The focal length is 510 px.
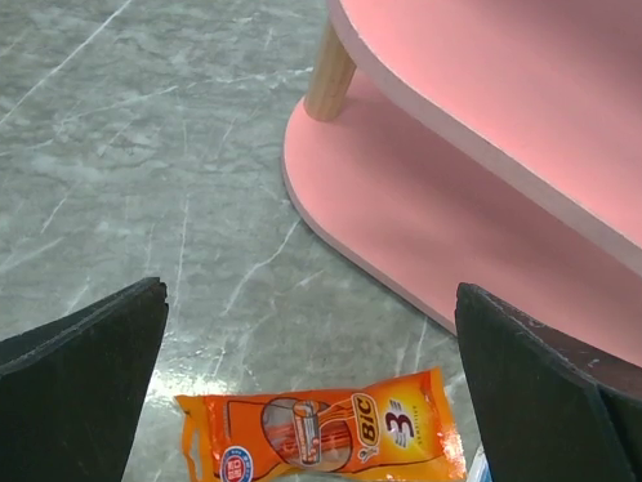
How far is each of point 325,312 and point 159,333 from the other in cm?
23.7

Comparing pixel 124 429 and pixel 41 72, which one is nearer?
pixel 124 429

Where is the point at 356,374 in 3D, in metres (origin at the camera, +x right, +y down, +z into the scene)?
(0.025, 0.095, 0.363)

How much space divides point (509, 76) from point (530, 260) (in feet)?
0.66

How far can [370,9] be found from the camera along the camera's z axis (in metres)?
0.23

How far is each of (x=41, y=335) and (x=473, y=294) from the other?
0.10m

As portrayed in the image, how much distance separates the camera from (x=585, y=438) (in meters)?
0.07

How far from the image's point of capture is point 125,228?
1.207ft

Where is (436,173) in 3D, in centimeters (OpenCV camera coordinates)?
(9.4, -5.5, 40.9)

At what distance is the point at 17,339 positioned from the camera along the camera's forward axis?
9.7 cm

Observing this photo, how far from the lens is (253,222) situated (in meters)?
0.39

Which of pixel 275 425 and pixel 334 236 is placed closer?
pixel 275 425

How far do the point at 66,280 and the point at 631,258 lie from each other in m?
0.34

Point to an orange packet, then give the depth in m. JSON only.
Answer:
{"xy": [319, 436], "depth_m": 0.306}

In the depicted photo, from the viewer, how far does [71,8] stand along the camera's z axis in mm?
432

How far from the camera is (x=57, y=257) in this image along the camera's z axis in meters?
0.35

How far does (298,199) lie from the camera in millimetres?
377

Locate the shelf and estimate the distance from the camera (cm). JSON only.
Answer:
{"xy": [538, 75], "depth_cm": 23.8}

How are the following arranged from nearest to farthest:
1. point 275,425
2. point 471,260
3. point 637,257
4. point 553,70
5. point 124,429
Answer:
point 124,429
point 637,257
point 553,70
point 275,425
point 471,260
